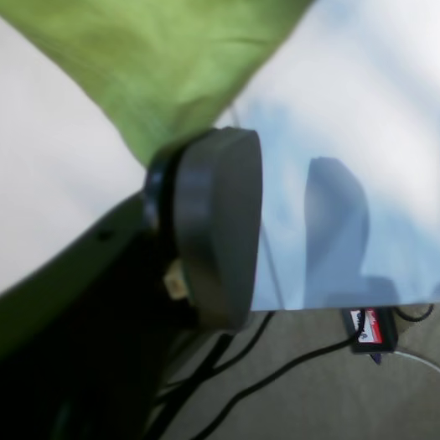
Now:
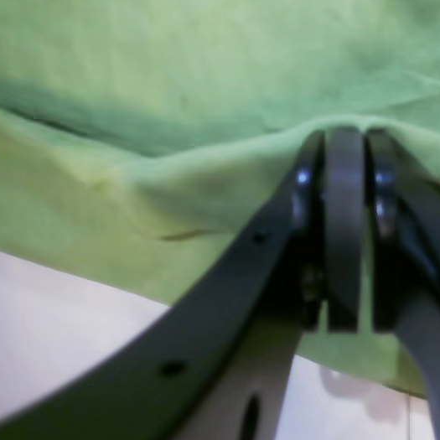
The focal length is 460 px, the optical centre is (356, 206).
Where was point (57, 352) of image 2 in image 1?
out of view
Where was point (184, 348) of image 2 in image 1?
on the gripper
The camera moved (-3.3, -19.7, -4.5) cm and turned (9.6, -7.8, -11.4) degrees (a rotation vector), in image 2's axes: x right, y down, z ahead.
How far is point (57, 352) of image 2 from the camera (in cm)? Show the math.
In image 1: out of view, so can't triangulate
Estimated depth ≈ 29.0 cm
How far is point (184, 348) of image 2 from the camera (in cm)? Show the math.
In image 1: it moves with the camera, so can't triangulate
Estimated depth ≈ 6.1 cm
